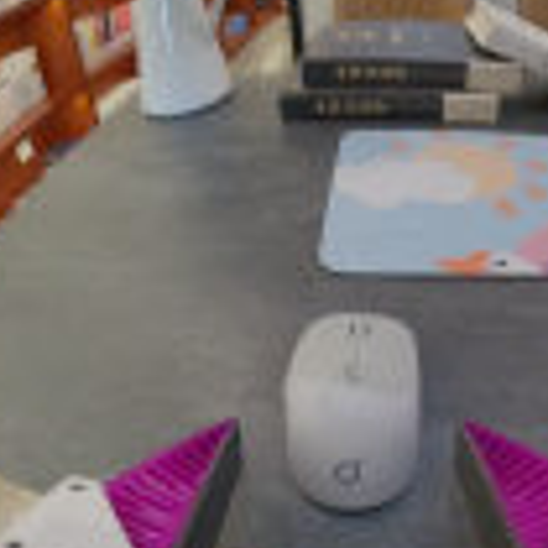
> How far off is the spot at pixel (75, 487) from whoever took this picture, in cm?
Estimated at 10.1 cm.
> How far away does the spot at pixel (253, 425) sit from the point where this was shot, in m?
The depth is 0.232 m.
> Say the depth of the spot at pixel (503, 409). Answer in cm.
About 20.9 cm from the camera.
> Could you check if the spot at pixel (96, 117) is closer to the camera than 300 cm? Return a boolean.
true
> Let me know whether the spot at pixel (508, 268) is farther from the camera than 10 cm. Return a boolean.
true
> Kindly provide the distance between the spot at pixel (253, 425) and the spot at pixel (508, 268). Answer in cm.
They're about 19.1 cm apart.
